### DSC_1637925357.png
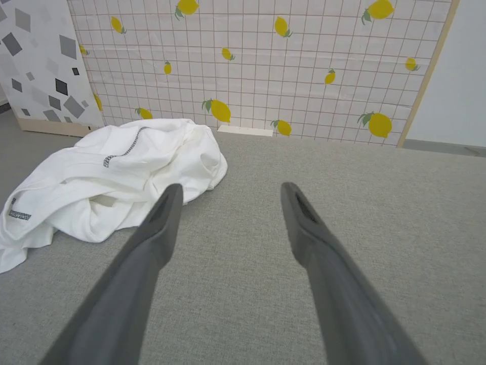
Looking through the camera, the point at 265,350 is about 19.1 centimetres away.
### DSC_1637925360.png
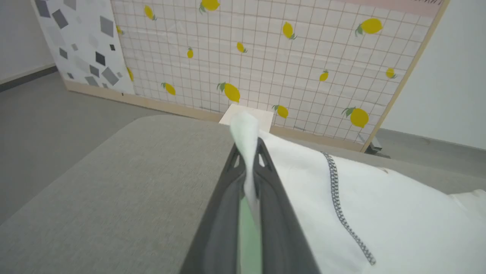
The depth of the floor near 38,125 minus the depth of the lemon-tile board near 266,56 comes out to 12.6 centimetres.
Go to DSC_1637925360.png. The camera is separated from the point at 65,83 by 112.3 centimetres.
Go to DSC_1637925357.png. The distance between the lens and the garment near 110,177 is 25.9 centimetres.
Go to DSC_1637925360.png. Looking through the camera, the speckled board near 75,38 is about 91.4 centimetres away.
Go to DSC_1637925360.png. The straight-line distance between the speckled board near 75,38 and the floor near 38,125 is 48.8 centimetres.
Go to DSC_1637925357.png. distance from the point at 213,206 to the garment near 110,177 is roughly 12.2 centimetres
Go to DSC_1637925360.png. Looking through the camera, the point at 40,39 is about 123.3 centimetres away.
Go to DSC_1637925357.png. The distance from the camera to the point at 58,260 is 24.1 centimetres.
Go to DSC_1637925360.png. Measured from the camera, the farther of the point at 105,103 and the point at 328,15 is the point at 105,103.
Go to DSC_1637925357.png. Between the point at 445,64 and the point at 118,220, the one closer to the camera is the point at 118,220.
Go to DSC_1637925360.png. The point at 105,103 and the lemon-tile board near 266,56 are 98.9 centimetres apart.
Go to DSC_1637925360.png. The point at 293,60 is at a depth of 75.0 centimetres.
